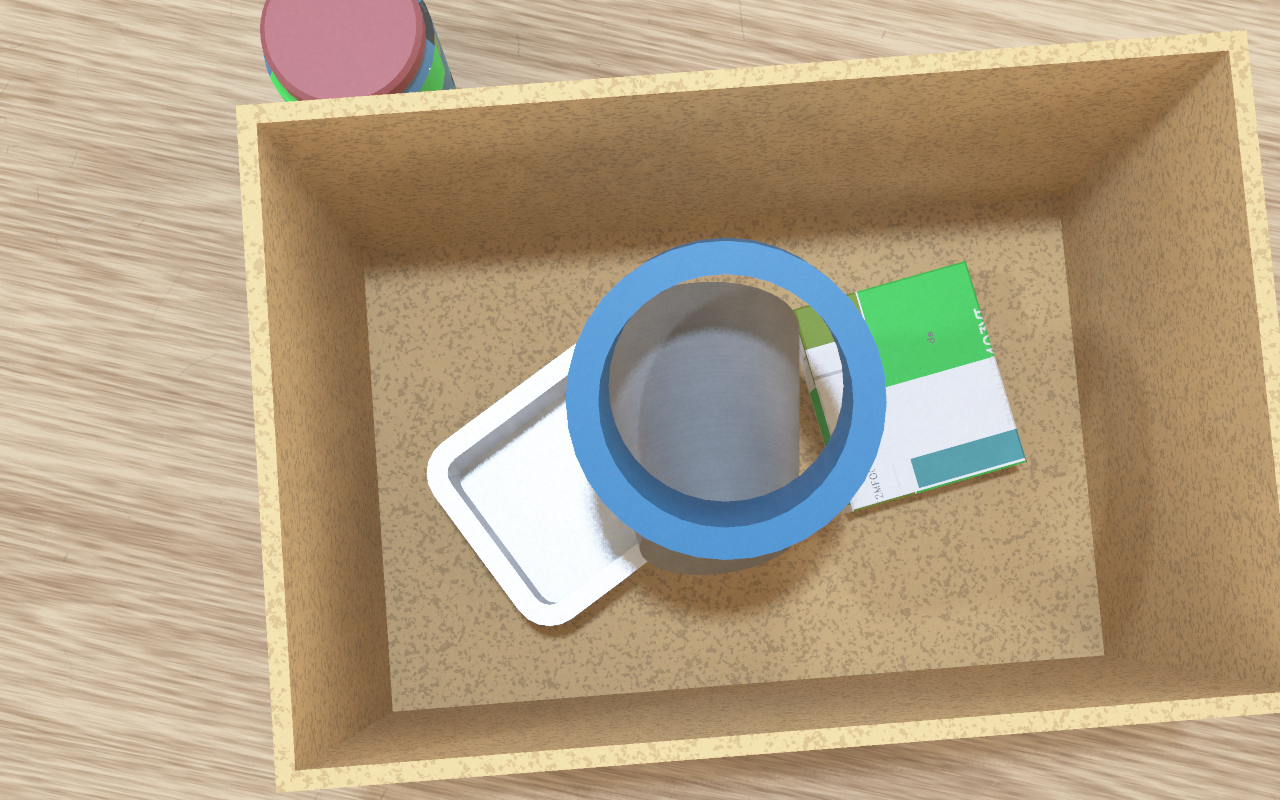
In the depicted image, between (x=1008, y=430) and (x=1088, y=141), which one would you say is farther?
(x=1008, y=430)

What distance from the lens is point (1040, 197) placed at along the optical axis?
75.7 cm

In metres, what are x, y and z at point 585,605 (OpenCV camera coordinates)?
(-0.020, 0.077, 0.688)

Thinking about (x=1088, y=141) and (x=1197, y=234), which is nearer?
(x=1197, y=234)

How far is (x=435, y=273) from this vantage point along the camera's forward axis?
0.76m

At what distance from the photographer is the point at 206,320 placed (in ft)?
2.48

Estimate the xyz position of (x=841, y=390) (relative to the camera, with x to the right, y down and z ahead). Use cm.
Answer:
(7.9, -0.4, 72.4)

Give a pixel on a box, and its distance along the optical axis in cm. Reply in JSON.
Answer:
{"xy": [924, 383], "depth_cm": 72.4}

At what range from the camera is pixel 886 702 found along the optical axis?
23.54 inches

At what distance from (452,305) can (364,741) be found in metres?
0.21

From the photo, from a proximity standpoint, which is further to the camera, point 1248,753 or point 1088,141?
point 1248,753

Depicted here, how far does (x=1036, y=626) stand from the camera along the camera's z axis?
74.4cm

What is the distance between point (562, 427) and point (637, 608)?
0.261 ft

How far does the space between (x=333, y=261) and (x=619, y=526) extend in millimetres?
162

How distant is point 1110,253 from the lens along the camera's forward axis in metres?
0.69

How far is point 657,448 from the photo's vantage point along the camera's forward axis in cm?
61.3

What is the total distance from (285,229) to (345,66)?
9.5 cm

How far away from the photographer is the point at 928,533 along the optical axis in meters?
0.75
